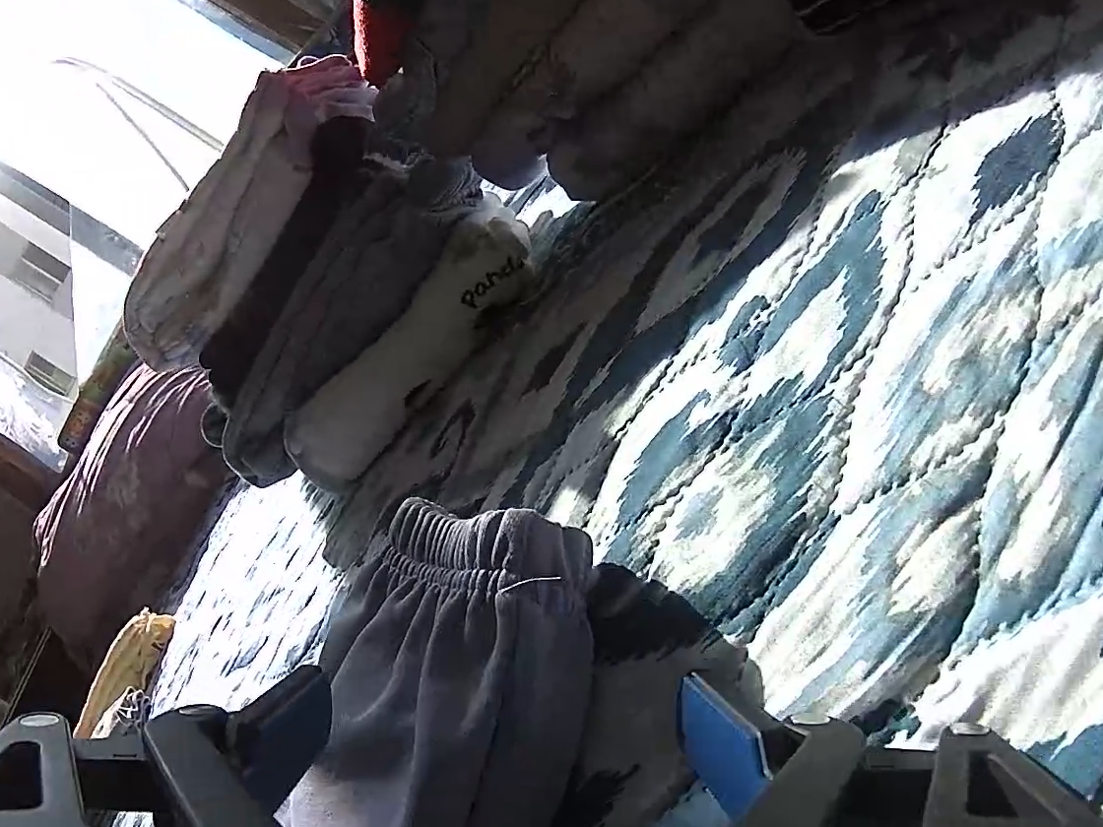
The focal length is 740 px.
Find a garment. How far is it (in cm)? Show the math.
Pixel: (346, 424)
Edge pixels: (300, 467), (522, 226)
Size in pixels = sqrt((522 - 300)**2 + (467 - 226)**2) = 328 px
True size ~ 20.2 cm
Depth = focal length * true size / size in pixels = 740 * 20.2 / 328 = 45.6 cm
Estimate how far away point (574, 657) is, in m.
0.156
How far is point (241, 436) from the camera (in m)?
0.498
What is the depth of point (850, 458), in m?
0.153
